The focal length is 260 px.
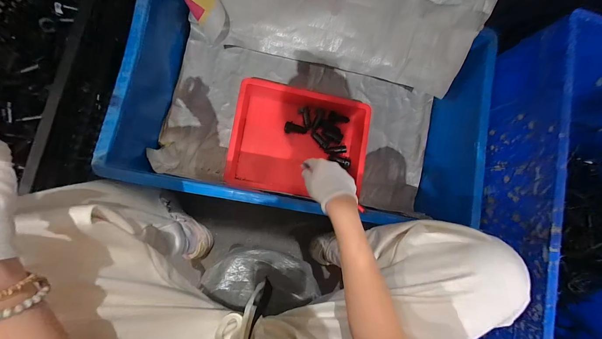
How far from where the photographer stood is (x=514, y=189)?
20.51 inches

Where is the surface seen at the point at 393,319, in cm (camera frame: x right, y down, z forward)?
(11.1, 18.2, 30.8)

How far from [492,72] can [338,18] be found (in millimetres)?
390

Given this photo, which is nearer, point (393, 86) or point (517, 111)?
point (517, 111)

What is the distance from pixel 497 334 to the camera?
48.7 cm

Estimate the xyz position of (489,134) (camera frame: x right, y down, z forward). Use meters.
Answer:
(0.444, -0.083, 0.600)

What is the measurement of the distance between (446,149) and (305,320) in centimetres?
57.2

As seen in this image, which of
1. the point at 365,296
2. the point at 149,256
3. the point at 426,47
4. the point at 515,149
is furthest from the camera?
the point at 426,47

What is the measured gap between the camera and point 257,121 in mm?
705

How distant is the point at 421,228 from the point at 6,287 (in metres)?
0.457

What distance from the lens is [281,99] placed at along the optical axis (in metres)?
0.703

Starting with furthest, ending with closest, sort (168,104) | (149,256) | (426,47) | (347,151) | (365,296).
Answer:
(347,151) > (168,104) > (426,47) > (149,256) > (365,296)

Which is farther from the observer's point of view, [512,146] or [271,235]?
[271,235]

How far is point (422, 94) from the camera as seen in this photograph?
79.0 cm

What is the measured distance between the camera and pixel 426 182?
76.9cm

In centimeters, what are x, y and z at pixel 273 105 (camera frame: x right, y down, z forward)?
(-7.7, -17.7, 70.4)

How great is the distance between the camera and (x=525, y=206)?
49.1 cm

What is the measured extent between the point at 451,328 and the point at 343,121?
54.7 cm

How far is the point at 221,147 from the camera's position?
70.2 centimetres

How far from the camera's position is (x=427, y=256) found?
1.204 feet

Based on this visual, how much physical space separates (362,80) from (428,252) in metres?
0.565

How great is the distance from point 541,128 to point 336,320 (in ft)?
1.718
